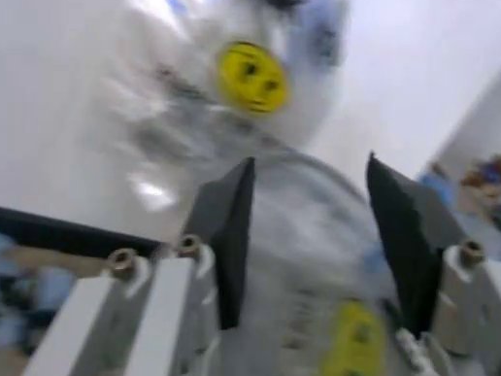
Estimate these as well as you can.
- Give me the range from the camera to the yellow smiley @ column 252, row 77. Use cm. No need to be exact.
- 41 cm
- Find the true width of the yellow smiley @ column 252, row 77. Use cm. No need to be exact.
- 9 cm
